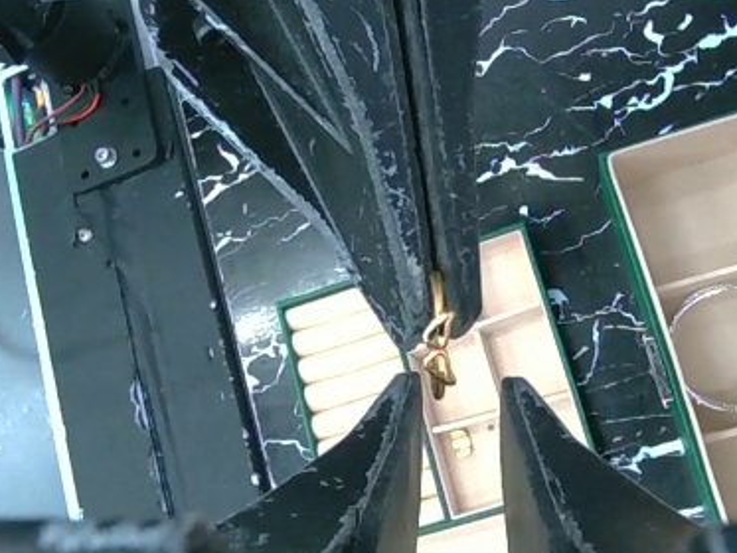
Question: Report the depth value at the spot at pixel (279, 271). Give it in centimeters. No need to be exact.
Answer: ~50 cm

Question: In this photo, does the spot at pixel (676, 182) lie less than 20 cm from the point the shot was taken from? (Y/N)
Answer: N

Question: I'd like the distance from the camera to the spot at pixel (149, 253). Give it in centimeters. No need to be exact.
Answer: ~53 cm

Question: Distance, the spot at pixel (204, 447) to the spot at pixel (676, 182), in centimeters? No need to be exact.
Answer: ~32 cm

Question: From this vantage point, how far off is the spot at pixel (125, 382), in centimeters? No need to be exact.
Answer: ~51 cm

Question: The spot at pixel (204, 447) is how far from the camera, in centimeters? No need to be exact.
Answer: ~49 cm

